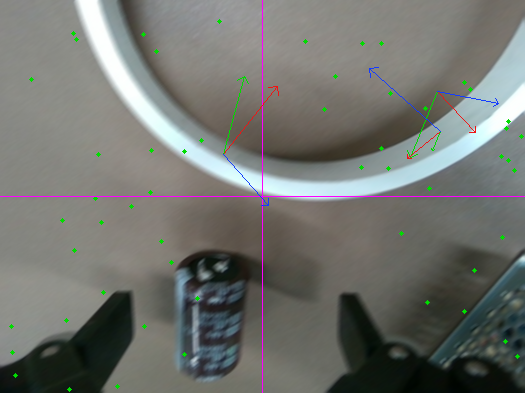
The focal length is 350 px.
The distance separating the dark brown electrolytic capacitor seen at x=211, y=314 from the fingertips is 1.2 in.
